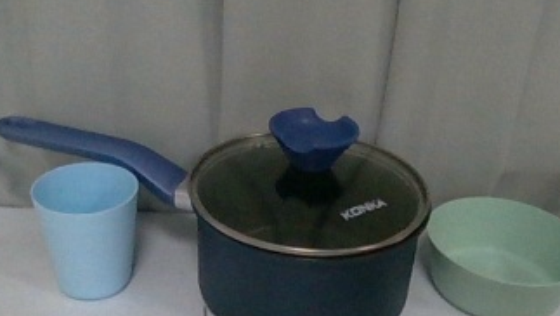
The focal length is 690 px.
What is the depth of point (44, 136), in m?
0.552
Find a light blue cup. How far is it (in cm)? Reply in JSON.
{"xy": [92, 271], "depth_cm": 50.7}
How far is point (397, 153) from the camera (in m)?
0.572
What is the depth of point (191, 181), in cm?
49.8
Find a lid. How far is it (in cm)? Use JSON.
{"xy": [366, 204], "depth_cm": 46.3}
